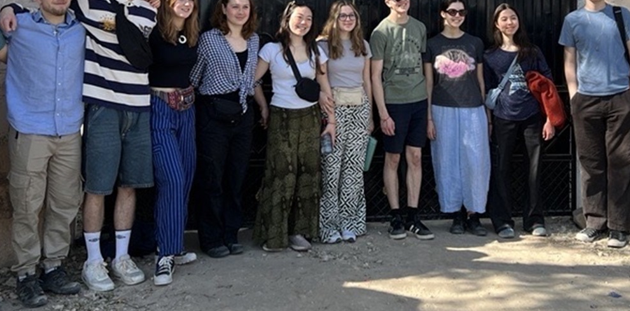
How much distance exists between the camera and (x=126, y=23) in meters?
4.21

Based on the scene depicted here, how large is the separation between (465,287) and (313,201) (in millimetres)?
1193

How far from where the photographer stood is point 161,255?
14.7 ft

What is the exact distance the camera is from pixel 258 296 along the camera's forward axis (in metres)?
4.16

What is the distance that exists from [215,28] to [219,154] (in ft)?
2.56

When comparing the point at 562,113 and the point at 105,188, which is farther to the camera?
the point at 562,113

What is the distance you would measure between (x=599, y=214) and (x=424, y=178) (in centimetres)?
126

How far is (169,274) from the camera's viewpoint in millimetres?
4428

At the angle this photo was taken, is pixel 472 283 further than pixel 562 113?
No

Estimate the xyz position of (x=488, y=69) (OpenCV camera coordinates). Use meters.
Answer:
(1.23, -0.61, 5.43)

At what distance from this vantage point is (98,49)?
425cm

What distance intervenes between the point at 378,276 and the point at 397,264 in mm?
261

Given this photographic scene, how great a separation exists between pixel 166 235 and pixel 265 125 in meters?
0.97

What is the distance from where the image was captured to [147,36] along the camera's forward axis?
439cm

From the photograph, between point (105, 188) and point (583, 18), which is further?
point (583, 18)

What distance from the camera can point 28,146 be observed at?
13.4ft

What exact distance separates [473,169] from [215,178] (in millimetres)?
1775

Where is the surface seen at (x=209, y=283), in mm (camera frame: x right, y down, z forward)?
(-577, 708, 4389)

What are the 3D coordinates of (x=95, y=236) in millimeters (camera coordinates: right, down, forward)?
(-1202, 445, 4409)

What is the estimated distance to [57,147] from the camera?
4.17m

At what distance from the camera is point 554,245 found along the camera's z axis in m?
5.19
